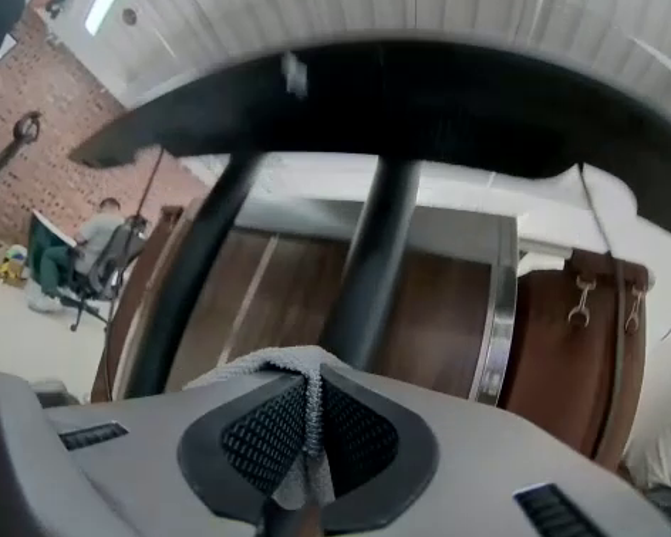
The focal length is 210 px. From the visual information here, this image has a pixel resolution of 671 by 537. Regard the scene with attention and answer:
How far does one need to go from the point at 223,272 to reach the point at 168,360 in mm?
246

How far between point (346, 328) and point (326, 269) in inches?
7.16

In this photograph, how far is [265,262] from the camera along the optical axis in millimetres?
385

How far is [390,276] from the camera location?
175 millimetres

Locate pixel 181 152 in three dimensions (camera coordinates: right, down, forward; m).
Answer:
(-0.176, -0.133, 0.189)

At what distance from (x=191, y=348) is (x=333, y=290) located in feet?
1.089

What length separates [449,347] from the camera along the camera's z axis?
23.5cm

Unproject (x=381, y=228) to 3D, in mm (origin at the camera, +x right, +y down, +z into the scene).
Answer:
(42, -36, 188)

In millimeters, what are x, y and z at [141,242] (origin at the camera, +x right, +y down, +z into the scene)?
(-1879, -230, 1597)

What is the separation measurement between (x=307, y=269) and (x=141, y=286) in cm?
68.5

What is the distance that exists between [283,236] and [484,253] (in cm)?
32.5

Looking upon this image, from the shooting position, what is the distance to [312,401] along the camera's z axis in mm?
96

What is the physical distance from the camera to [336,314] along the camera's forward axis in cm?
17.3

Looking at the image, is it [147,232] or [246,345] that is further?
[147,232]

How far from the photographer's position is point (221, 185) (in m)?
0.248

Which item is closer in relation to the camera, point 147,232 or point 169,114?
point 169,114

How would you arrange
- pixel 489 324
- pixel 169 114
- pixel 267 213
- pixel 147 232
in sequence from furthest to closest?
pixel 147 232 > pixel 267 213 > pixel 489 324 > pixel 169 114

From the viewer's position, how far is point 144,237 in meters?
1.604

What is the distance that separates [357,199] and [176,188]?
13.621 feet

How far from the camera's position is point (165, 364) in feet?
0.639

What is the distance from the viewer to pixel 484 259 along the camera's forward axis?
0.252m

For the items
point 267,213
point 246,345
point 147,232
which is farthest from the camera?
point 147,232
